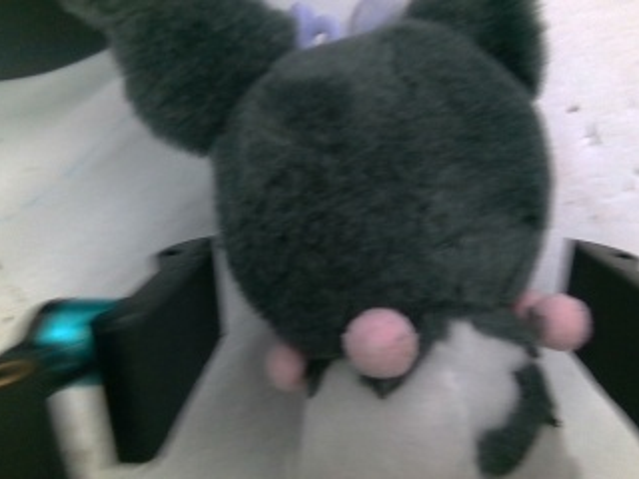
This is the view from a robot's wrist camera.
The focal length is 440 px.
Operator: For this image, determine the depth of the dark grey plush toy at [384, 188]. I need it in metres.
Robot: 0.061 m
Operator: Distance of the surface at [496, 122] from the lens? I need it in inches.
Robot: 2.5 in
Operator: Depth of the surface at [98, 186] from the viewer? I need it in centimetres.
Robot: 11.8 cm
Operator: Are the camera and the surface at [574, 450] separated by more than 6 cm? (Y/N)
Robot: Y
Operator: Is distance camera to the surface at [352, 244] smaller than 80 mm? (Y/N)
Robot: Y
